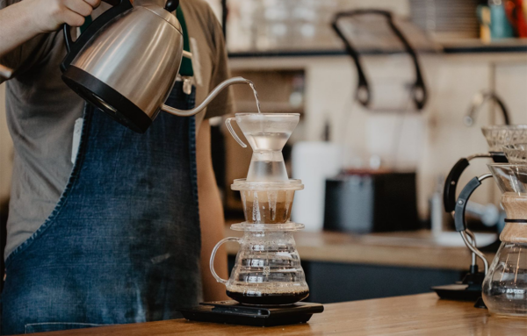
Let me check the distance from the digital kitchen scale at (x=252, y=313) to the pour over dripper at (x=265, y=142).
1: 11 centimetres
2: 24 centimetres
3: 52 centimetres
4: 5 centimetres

2

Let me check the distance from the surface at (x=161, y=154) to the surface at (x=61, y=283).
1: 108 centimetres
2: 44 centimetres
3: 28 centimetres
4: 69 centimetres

3

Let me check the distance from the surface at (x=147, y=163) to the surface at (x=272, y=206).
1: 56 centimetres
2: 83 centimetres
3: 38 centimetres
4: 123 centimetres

3

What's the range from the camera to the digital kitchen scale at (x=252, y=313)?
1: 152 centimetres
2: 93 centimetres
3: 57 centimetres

1

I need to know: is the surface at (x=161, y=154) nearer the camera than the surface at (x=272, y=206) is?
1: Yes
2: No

2

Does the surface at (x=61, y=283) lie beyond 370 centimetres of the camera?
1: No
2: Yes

1

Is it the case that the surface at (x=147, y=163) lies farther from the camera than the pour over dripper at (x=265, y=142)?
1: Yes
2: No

1

